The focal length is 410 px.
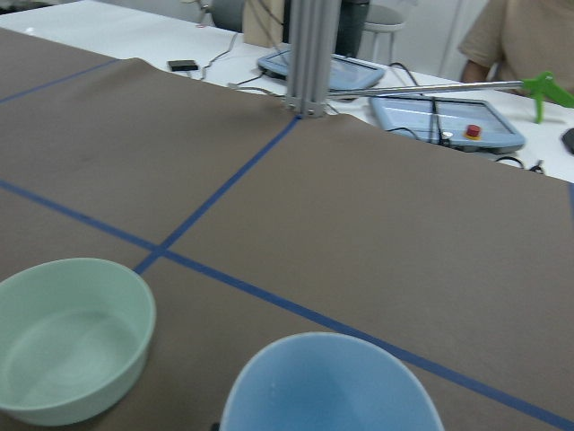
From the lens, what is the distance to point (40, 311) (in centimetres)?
31.3

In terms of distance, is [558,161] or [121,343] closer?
[121,343]

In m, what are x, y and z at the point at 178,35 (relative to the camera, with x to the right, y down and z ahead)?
(-0.277, -0.452, 1.048)

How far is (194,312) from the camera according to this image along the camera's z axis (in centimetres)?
33.2

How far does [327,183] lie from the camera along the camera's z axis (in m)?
0.496

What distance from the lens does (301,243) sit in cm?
40.9

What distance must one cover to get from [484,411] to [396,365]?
13.4 cm

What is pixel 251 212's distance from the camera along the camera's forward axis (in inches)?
17.30

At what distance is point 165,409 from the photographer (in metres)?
0.269

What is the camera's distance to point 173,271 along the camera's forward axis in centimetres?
36.4

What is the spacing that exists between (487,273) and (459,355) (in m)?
0.110

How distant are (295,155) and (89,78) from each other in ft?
1.254

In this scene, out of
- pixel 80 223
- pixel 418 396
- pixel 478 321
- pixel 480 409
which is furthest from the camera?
pixel 80 223

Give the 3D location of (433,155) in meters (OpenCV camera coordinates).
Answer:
(0.203, -0.081, 0.573)

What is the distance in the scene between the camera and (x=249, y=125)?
595mm

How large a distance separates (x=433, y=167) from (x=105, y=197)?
1.326ft

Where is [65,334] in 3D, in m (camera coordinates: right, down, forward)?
(-0.165, 0.089, 0.306)

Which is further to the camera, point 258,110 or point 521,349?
point 258,110

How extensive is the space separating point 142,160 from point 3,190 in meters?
0.145

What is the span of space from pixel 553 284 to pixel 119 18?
3.740ft

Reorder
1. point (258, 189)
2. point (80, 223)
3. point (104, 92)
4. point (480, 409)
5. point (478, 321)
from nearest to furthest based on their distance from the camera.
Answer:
1. point (480, 409)
2. point (478, 321)
3. point (80, 223)
4. point (258, 189)
5. point (104, 92)

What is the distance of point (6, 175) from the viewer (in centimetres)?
44.6
